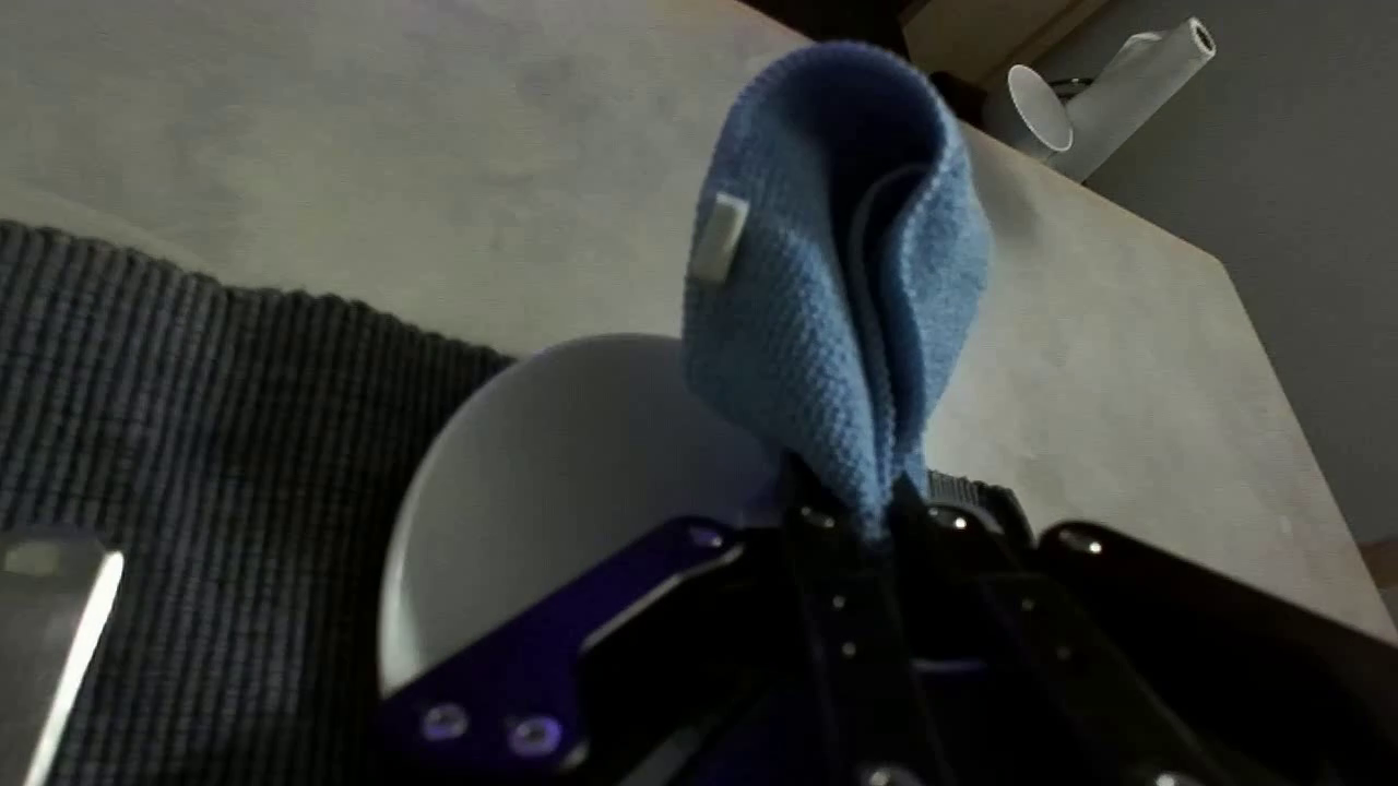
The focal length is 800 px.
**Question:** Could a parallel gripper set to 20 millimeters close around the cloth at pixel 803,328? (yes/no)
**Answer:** No.

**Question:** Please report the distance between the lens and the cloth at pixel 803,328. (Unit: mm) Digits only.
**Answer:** 131

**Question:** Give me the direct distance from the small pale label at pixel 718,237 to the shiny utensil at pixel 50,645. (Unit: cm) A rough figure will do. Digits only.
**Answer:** 12

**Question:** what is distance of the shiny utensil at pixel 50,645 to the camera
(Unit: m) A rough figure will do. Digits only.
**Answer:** 0.12

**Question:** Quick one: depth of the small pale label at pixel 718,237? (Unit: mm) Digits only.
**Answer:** 134

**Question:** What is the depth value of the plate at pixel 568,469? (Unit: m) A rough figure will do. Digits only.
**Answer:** 0.17

